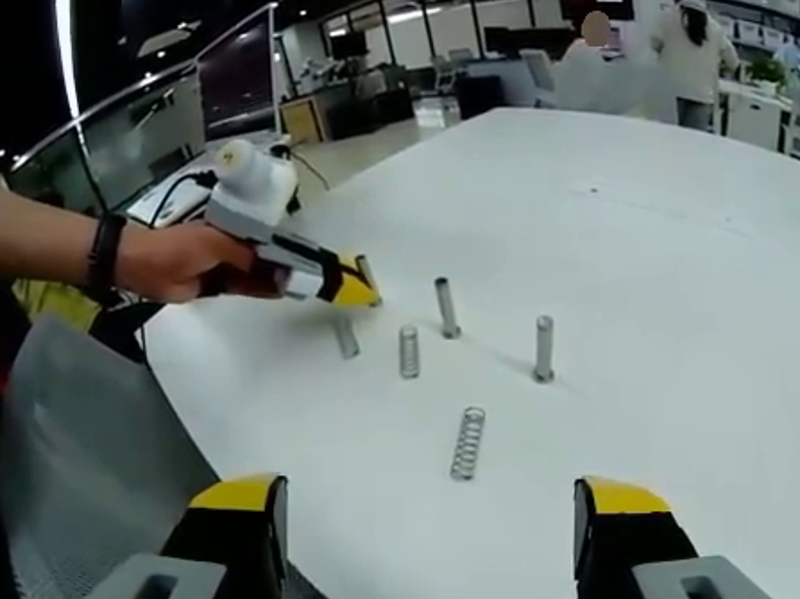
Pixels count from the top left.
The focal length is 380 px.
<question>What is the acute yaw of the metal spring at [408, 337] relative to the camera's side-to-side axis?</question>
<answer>88°</answer>
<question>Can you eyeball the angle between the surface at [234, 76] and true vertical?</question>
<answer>12°</answer>
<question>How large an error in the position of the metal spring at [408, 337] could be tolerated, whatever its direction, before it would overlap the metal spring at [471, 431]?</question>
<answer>0.06 metres</answer>
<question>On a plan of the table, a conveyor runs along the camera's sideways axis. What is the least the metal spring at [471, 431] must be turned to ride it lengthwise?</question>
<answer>72°</answer>
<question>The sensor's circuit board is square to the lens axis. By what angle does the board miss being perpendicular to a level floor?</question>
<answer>35°</answer>
